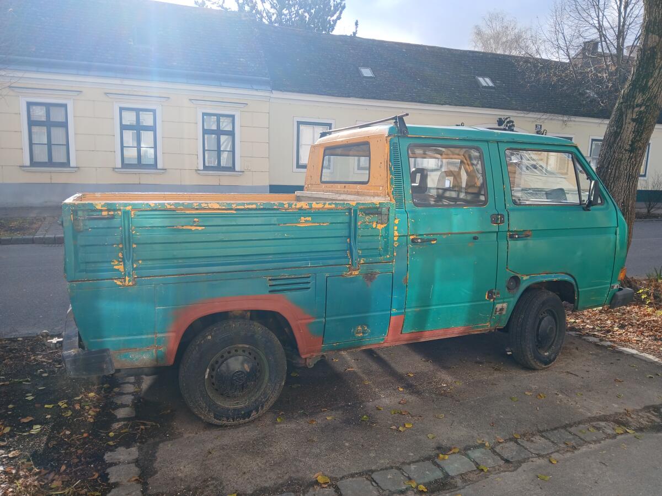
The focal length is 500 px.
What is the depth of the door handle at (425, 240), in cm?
329.8
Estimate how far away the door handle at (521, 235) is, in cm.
362.8
